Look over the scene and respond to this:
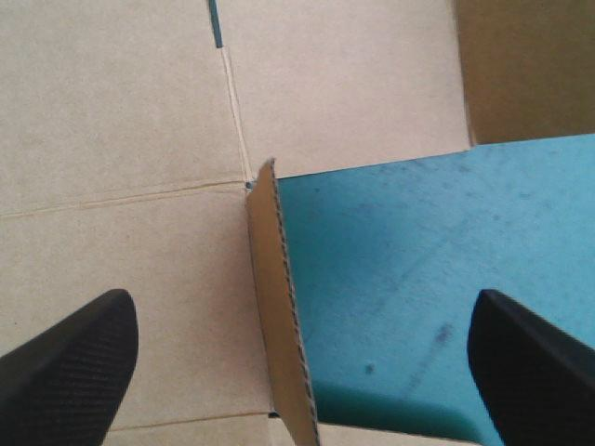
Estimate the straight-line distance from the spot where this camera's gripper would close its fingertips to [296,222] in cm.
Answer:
9.3

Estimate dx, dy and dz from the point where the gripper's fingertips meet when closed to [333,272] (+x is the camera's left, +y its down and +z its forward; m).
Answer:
(-0.016, 0.001, 0.091)

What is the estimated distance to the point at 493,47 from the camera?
187 millimetres

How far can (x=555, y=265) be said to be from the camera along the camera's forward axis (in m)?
0.211

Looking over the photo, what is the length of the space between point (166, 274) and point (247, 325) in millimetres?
45

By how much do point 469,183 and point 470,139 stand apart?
20mm

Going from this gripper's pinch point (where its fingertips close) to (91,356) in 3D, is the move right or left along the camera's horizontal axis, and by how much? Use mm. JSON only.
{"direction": "left", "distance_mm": 45}

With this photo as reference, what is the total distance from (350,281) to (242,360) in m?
0.063

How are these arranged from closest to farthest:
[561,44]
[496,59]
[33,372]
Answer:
[33,372], [561,44], [496,59]

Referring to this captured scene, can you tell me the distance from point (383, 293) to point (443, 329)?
1.28 inches

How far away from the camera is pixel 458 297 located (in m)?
0.213

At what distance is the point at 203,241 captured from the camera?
21.3cm

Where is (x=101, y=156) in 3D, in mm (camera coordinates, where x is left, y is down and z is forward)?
(89, -20, 211)

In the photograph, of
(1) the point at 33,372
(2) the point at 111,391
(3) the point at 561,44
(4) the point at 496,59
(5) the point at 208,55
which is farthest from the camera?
(5) the point at 208,55

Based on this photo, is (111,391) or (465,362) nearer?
(111,391)

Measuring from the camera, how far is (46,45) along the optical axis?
20.7 cm

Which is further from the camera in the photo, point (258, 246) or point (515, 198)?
point (515, 198)

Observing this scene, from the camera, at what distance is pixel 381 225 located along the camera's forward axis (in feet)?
0.695

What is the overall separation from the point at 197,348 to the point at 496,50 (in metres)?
0.184

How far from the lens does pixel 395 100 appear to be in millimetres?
208

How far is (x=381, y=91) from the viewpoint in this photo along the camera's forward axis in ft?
0.681

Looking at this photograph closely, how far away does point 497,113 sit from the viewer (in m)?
0.191

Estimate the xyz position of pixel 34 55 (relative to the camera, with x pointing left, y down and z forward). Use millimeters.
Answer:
(117, -65, 208)

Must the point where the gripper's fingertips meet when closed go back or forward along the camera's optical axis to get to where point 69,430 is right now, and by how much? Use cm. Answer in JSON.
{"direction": "back", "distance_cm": 3.2}

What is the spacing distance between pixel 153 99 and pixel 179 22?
3.6 cm

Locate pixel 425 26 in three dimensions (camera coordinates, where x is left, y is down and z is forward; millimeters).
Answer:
(-57, -78, 206)

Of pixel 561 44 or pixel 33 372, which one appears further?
pixel 561 44
